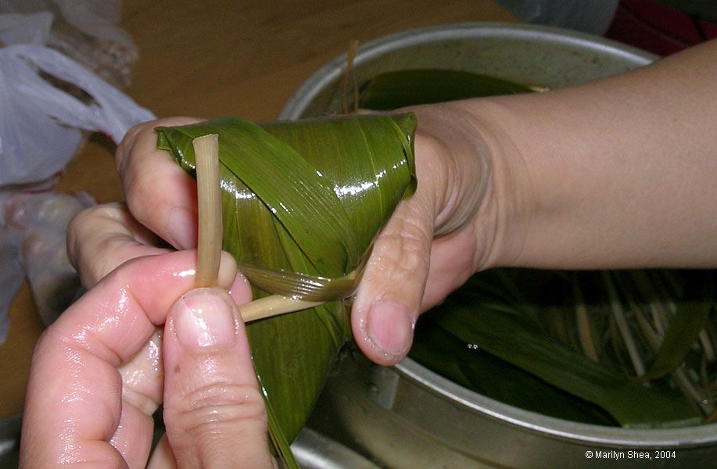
Determine the length of the folded leaf wrapping.
Answer:
Maybe 8.3 centimetres.
